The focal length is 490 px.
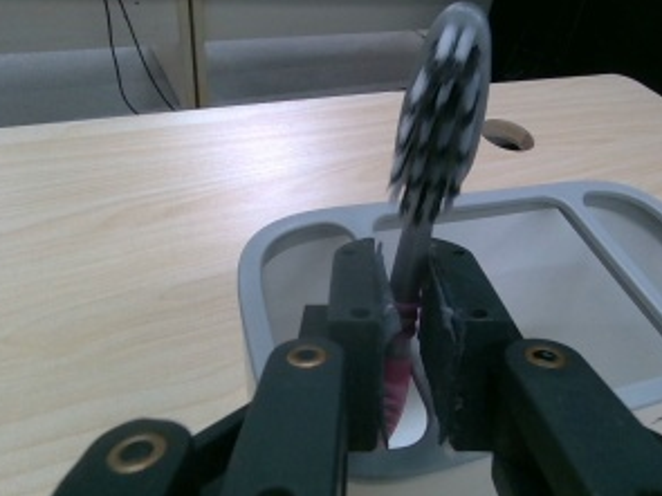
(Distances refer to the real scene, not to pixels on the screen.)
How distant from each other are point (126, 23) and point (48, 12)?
0.543 feet

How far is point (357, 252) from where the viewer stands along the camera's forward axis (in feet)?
0.332

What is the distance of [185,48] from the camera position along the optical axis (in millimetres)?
1342

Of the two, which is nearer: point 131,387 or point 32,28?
point 131,387

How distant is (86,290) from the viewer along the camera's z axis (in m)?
0.251

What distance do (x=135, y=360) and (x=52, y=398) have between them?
35 mm

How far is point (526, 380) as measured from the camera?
64 millimetres

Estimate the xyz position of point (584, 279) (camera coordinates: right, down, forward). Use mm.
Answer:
(92, 11, 173)

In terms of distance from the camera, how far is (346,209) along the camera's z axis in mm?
143

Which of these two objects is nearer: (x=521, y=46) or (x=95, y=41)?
(x=95, y=41)

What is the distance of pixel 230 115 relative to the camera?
1.251ft

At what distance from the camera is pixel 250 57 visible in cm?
168.5

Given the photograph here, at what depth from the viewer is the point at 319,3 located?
4.640 feet

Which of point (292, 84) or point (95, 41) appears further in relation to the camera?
point (292, 84)

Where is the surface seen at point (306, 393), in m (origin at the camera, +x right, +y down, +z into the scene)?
(-0.003, 0.019, 0.063)

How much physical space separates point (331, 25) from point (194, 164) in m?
1.306

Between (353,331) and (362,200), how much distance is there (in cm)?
25.7

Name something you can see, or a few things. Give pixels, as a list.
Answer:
- toothbrush (438, 104)
